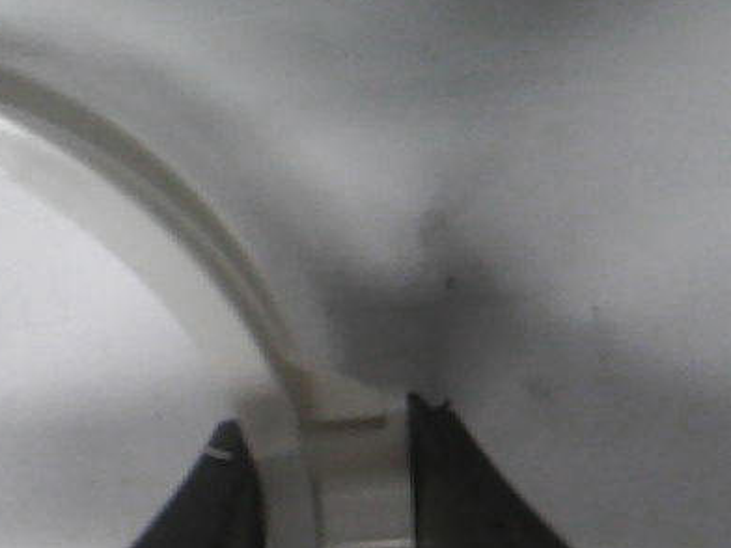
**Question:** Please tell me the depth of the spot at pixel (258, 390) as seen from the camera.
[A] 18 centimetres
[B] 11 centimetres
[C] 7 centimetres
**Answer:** [B] 11 centimetres

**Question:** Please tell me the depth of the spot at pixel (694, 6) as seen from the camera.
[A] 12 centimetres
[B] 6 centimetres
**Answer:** [A] 12 centimetres

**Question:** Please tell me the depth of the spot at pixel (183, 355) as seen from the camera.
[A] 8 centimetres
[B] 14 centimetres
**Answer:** [B] 14 centimetres

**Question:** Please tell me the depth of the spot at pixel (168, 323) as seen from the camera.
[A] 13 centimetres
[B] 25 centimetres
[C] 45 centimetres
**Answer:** [A] 13 centimetres

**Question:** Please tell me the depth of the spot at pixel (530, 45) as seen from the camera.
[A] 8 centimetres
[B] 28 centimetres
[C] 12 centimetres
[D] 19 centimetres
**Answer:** [C] 12 centimetres

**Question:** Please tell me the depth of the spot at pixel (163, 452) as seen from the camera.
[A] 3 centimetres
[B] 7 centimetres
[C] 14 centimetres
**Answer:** [C] 14 centimetres

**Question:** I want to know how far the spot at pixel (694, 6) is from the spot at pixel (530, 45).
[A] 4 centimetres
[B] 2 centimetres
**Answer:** [B] 2 centimetres

